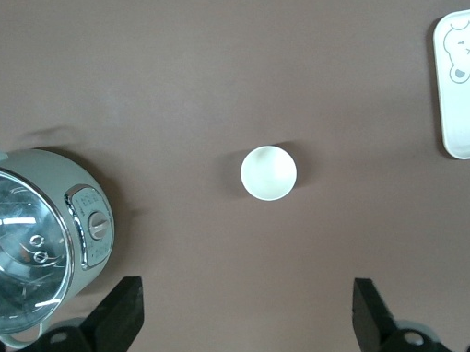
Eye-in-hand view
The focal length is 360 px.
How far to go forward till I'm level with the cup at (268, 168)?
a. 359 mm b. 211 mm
a

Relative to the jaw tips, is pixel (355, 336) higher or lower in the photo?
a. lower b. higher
a

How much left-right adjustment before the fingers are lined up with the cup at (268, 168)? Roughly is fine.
right 7 mm

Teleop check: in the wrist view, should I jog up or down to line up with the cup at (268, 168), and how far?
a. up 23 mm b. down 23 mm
a

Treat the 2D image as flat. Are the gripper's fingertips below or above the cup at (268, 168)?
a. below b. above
a

